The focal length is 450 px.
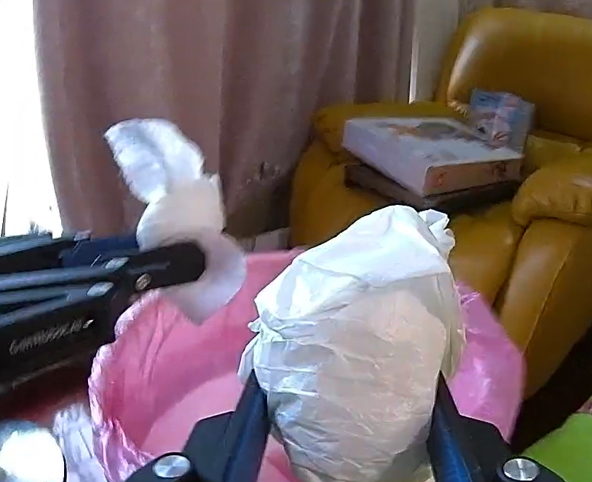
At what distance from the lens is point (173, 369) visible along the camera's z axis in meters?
0.323

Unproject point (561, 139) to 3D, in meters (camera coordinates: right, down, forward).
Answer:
(0.803, -0.328, 1.189)

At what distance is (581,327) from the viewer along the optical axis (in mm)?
1024

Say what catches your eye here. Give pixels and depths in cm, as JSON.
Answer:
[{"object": "towel", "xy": [181, 208], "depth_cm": 21.1}, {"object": "bunched white plastic bag", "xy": [363, 354], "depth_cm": 9.5}]

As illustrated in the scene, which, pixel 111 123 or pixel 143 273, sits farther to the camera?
pixel 111 123

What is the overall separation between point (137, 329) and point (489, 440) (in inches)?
10.43

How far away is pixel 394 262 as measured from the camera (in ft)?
0.326

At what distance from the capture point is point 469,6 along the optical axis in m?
1.574

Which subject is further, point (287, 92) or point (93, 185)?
point (287, 92)

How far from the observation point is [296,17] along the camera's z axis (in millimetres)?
1251

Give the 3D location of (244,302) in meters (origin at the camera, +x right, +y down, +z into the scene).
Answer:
(-0.043, 0.050, 0.366)

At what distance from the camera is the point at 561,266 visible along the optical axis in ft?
2.448

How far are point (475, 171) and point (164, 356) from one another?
2.909 feet

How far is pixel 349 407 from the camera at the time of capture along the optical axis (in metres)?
0.095

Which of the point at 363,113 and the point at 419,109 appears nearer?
the point at 363,113

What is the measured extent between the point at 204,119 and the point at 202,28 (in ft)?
0.830

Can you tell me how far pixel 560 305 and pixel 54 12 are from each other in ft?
4.113

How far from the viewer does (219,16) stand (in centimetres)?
108.9
